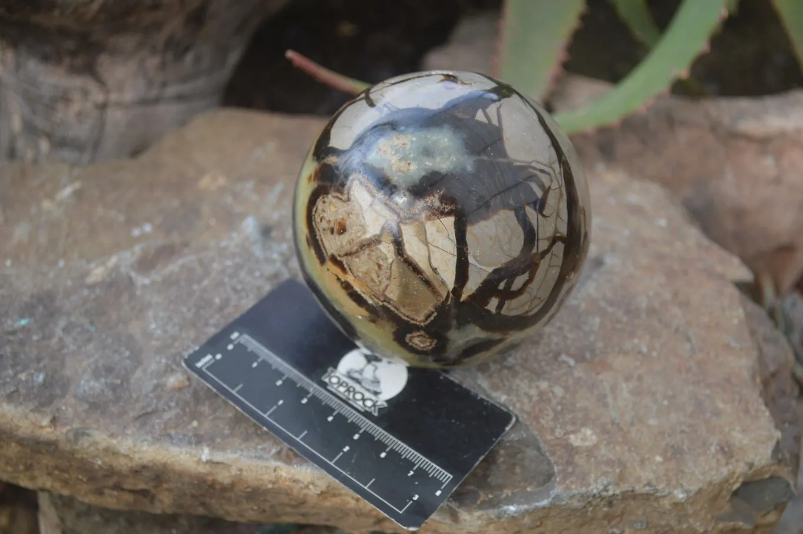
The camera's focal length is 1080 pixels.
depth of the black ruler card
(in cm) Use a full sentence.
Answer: Along the camera's viewing axis, the black ruler card is 33.0 cm out.
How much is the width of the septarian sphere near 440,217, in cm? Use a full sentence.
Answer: The width across the septarian sphere near 440,217 works out to 8.0 cm.
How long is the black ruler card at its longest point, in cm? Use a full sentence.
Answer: The object referred to as the black ruler card is roughly 8.7 cm long.
